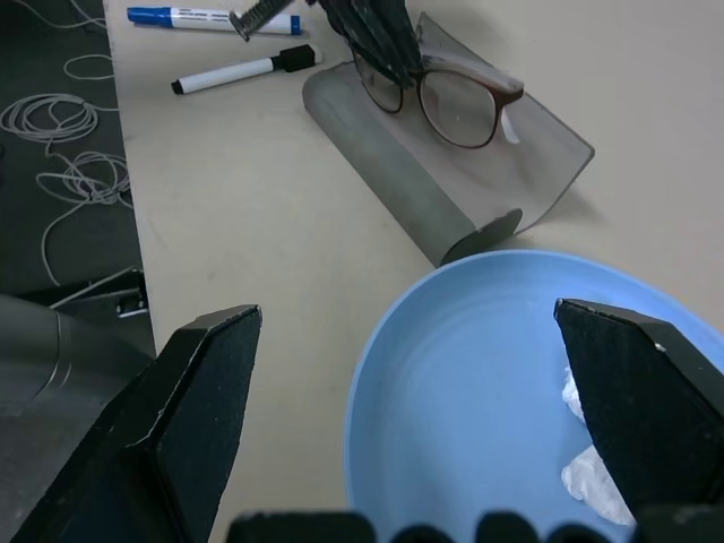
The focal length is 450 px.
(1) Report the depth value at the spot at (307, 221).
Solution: roughly 9.6 inches
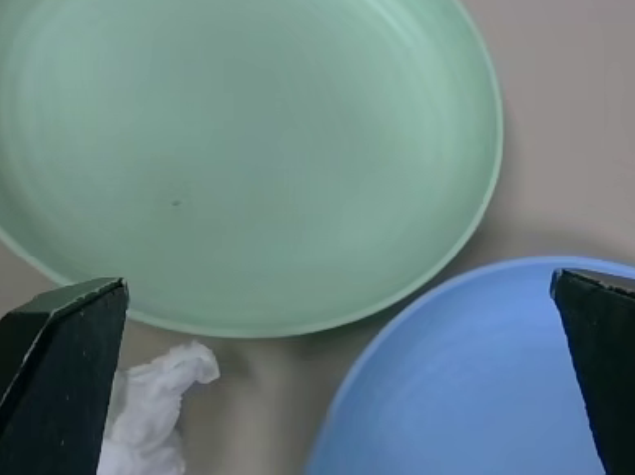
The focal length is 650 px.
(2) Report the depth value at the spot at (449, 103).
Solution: roughly 9.4 inches
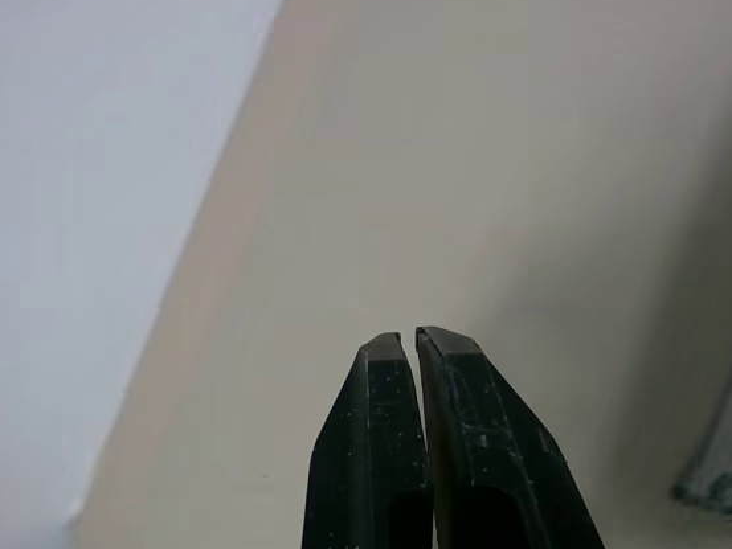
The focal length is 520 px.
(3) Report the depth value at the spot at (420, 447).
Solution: roughly 2.5 inches
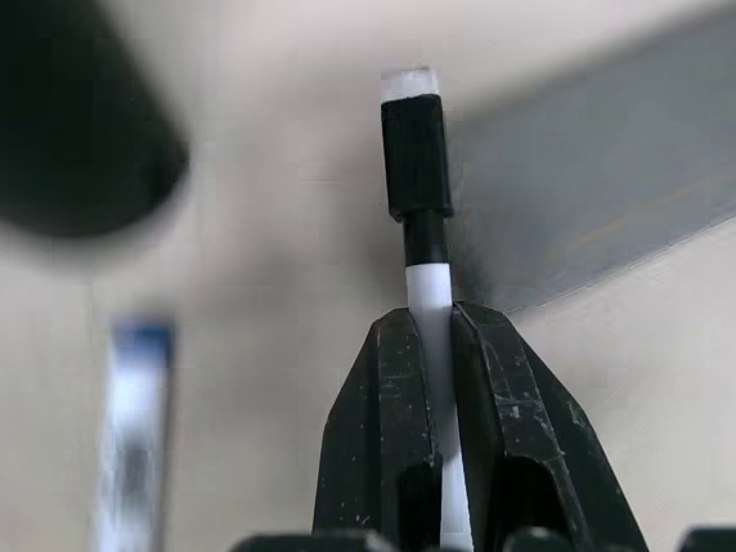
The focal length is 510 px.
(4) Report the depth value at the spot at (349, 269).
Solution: roughly 5.4 inches
